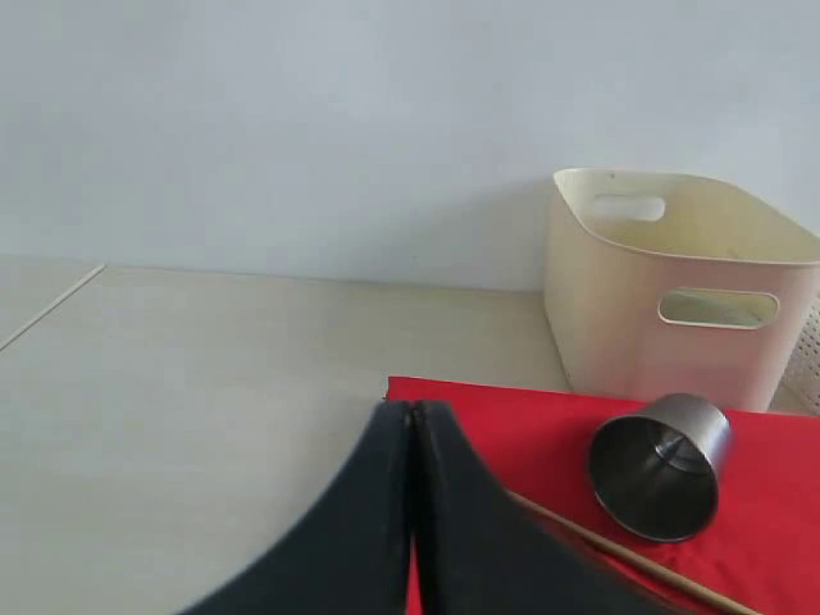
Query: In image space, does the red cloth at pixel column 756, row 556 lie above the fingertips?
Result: no
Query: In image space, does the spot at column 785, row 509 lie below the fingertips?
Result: yes
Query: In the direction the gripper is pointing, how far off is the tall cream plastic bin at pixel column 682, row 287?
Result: 29.6cm
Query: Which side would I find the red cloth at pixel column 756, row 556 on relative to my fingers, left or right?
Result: right
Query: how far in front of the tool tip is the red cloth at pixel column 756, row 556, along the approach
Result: 17.4cm
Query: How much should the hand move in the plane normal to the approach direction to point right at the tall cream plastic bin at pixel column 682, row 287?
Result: 18.3cm right / 8.3cm down
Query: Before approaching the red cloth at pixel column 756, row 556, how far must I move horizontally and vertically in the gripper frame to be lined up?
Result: 19.0cm right / 19.4cm down
